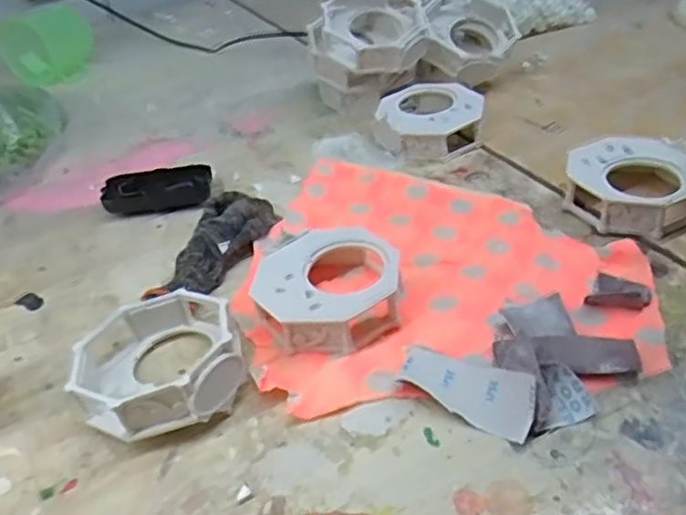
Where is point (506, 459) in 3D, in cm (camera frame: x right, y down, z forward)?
(10.4, 12.8, 43.0)

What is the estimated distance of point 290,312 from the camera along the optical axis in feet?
1.661

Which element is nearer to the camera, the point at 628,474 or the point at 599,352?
the point at 628,474

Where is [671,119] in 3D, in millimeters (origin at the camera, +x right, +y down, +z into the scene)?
(365, -153, 750)

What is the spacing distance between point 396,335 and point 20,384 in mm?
291

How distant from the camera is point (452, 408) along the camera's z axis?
0.462 meters

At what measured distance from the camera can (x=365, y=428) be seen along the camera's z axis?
46.0 cm

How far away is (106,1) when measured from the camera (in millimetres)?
1139

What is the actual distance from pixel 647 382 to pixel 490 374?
111 mm

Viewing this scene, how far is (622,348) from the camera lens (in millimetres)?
473

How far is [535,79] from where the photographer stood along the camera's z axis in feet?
2.816

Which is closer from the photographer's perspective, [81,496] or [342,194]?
[81,496]

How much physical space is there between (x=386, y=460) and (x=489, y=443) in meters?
0.068

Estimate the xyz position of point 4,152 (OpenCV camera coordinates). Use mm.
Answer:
(-364, -113, 726)

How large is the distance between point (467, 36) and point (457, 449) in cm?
62.3

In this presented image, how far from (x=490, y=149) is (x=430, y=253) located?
196 millimetres

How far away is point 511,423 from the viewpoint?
44.3 cm

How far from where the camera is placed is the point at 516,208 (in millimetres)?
629

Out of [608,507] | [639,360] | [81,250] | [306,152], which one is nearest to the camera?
[608,507]

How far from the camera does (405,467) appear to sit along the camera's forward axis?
1.420ft

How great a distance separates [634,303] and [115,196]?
1.596 feet

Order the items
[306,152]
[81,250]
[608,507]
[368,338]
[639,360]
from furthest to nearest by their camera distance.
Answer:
[306,152]
[81,250]
[368,338]
[639,360]
[608,507]

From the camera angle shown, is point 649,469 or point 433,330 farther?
point 433,330
